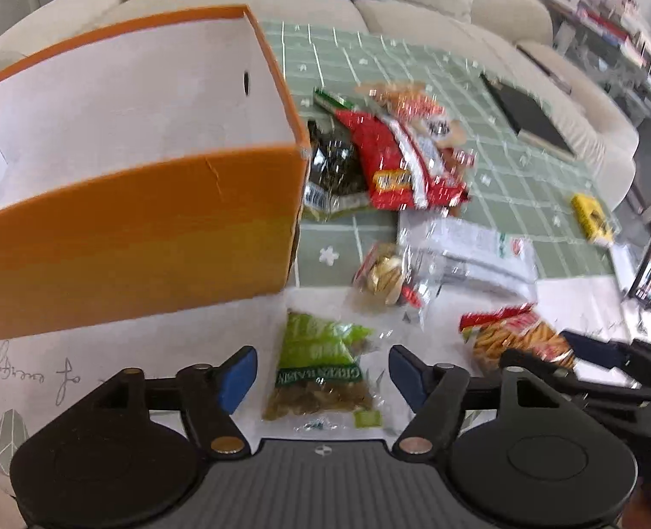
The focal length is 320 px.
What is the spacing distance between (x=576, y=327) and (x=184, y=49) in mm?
445

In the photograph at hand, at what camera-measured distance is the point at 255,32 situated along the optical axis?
0.172m

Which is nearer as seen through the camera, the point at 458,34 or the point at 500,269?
the point at 500,269

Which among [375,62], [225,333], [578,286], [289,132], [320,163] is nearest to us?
[289,132]

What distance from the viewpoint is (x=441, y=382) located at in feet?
0.285

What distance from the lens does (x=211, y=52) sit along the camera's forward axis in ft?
0.747

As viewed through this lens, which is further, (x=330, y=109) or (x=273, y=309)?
(x=330, y=109)

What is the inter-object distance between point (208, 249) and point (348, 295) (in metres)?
0.103

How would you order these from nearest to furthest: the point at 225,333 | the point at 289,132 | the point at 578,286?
the point at 289,132, the point at 225,333, the point at 578,286

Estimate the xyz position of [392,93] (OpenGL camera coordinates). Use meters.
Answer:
(0.071, 0.181, -0.298)

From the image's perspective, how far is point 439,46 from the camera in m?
0.542

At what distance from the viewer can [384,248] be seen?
0.648 feet

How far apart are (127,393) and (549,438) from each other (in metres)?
0.111

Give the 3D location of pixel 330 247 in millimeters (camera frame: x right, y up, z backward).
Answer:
(4, 12, -228)

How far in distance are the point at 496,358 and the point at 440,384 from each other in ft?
0.395

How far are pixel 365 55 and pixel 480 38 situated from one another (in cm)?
53.7

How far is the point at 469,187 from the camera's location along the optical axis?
297mm

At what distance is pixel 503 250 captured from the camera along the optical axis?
24.5 centimetres

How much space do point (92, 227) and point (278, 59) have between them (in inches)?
15.08

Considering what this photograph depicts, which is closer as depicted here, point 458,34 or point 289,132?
point 289,132

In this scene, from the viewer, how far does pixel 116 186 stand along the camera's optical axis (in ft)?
0.298

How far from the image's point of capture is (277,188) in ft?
0.391

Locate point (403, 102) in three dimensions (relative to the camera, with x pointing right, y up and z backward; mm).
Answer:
(78, 163, -286)
